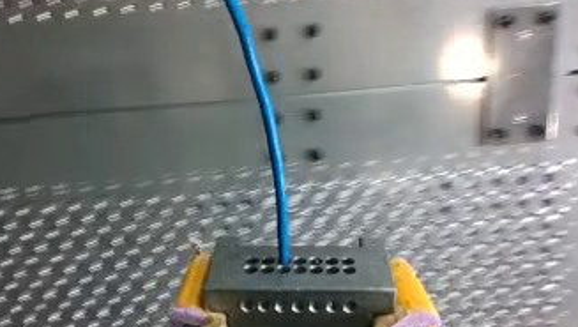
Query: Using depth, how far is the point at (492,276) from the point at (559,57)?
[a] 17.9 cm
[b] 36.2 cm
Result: [a]
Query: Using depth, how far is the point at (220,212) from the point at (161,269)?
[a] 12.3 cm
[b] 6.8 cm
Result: [b]
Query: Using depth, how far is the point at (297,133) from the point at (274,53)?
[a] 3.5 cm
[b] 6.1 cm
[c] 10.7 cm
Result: [b]
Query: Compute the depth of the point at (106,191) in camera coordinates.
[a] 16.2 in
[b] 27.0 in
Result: [a]
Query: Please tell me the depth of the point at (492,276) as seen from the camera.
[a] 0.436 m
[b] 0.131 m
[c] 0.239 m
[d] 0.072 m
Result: [a]
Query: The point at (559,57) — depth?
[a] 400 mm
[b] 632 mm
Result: [a]
